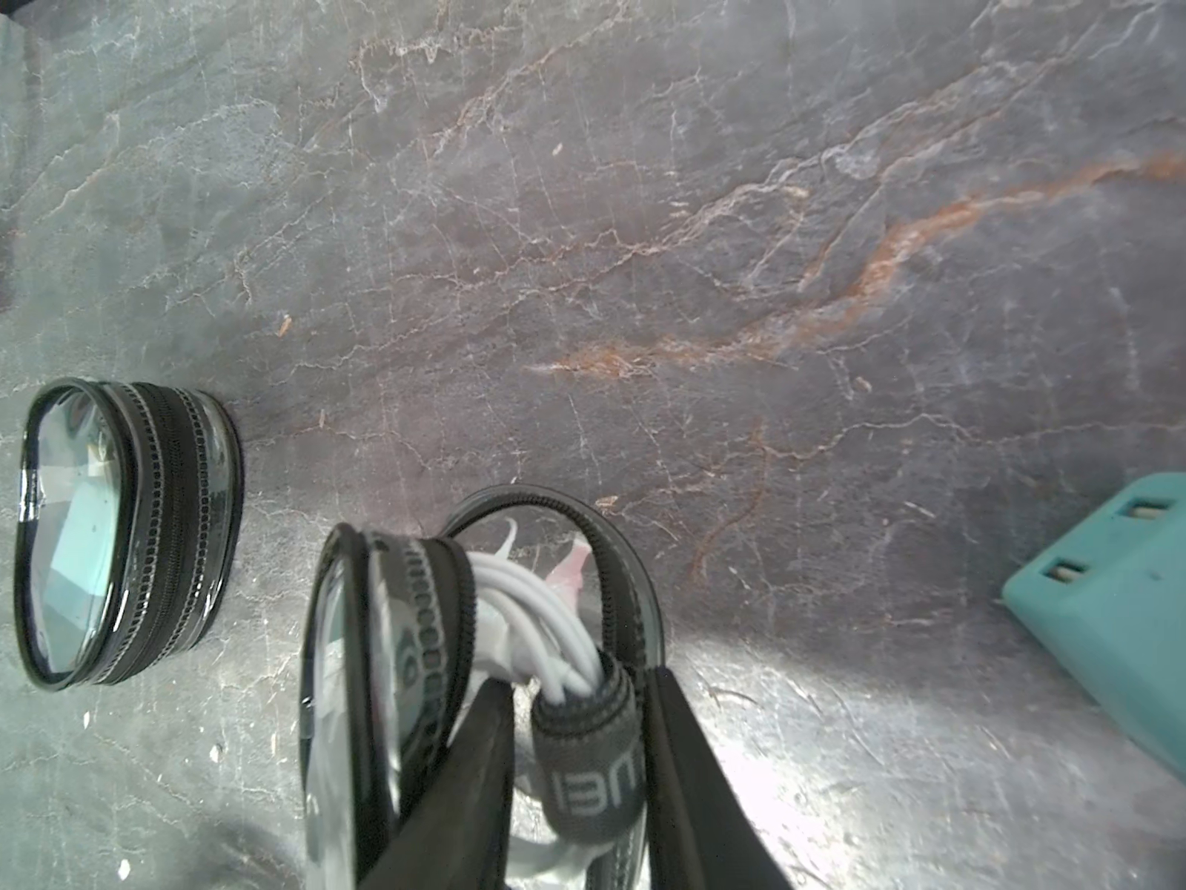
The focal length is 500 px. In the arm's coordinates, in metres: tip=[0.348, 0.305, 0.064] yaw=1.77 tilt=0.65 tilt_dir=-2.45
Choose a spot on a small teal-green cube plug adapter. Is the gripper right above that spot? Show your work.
Small teal-green cube plug adapter: at (1158, 598)
Where the gripper would land: (574, 715)
Offset right in the picture: about 0.100 m
Offset up in the picture: about 0.023 m
Picture right, in the arm's axes = (cos(yaw), sin(yaw)) = (cos(1.77), sin(1.77)) = (-0.198, 0.980)
Picture up, in the arm's axes = (-sin(yaw), cos(yaw)) = (-0.980, -0.198)
Move = offset right * picture right + offset up * picture up = 0.100 * (-0.198, 0.980) + 0.023 * (-0.980, -0.198) = (-0.042, 0.093) m
Target = tip + move = (0.348, 0.305) + (-0.042, 0.093) = (0.306, 0.398) m
Distance to move = sqrt((-0.042)^2 + 0.093^2) = 0.102 m
Lined up (within 0.02 m)? 0.102 >= 0.02, so no
